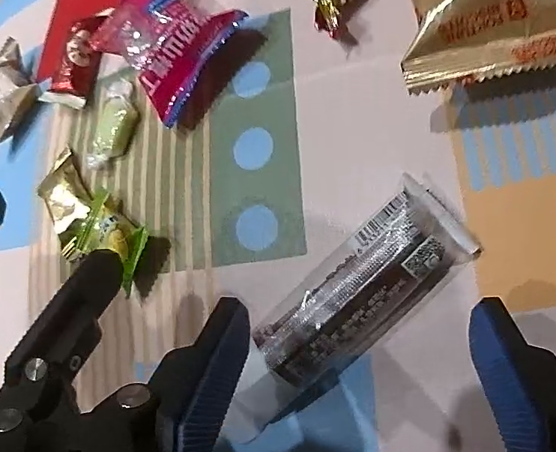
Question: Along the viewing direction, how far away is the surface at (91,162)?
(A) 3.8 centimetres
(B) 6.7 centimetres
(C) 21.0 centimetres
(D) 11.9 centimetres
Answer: C

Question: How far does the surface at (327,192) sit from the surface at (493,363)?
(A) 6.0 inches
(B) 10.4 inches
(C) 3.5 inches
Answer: C

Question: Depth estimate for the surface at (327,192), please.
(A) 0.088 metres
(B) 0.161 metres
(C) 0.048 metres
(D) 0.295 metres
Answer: B

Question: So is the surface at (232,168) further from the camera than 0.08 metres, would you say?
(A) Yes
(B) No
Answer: A

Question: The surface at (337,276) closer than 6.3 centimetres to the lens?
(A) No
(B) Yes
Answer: A

